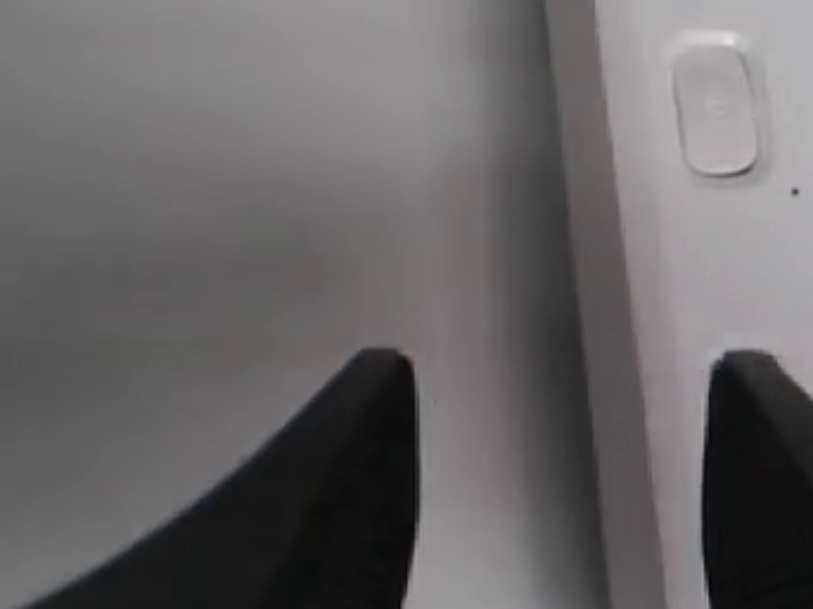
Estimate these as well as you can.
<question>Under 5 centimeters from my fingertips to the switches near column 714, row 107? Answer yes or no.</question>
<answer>No</answer>
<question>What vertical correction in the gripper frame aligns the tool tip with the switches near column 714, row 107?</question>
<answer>Up: 2.6 centimeters</answer>
